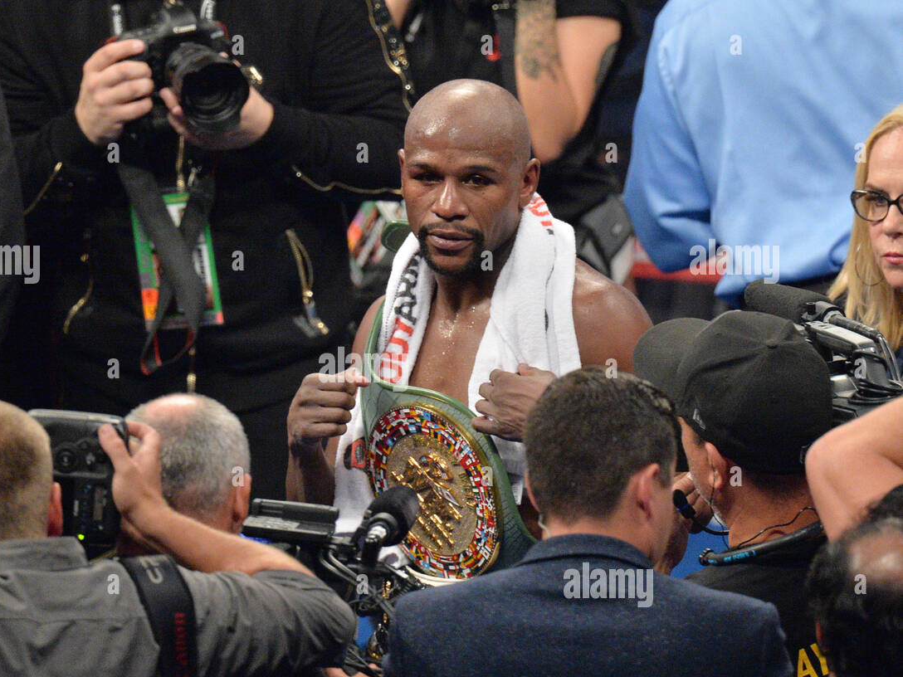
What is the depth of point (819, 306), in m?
2.769
